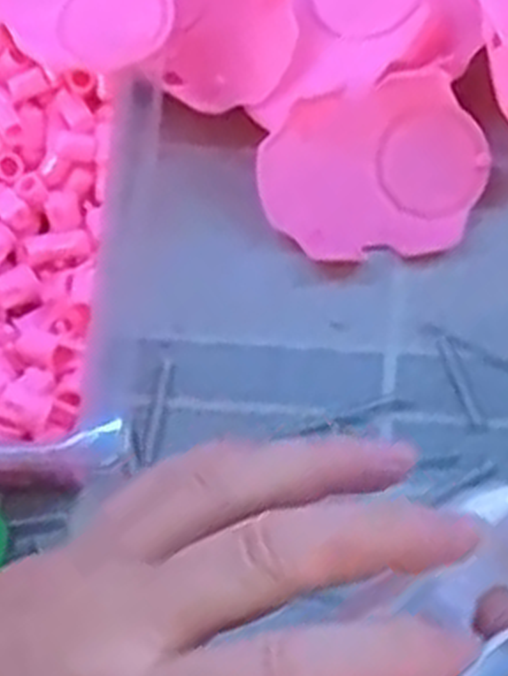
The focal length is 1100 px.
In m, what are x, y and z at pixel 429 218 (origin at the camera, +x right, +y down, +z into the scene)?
(0.068, -0.046, 0.436)

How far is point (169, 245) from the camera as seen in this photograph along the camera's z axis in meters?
0.449

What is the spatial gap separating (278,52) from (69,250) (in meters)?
0.113

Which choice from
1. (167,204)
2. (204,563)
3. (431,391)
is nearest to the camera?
(204,563)

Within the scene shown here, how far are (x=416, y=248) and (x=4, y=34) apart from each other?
0.173 metres

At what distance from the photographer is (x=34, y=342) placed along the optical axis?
39.9cm

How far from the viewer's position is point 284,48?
445 millimetres

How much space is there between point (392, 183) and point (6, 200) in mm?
147

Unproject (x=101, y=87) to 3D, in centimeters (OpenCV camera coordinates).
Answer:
(-5.6, -9.2, 42.8)

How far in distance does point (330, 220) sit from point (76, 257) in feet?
0.322

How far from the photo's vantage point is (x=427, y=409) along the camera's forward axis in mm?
406

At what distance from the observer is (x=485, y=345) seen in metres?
0.416

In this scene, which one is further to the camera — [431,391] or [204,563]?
[431,391]

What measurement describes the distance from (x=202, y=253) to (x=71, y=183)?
0.184 ft

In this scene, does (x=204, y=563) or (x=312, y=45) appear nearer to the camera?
(x=204, y=563)

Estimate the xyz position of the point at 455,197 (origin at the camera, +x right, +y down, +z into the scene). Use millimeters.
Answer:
(79, -54, 435)

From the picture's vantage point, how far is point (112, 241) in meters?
0.448

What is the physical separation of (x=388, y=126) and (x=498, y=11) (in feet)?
0.188

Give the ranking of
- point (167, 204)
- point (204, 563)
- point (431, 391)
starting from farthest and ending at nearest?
1. point (167, 204)
2. point (431, 391)
3. point (204, 563)

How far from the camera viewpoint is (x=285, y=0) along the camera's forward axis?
443 millimetres

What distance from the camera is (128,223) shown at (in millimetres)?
451

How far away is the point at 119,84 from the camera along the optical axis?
42.7 cm
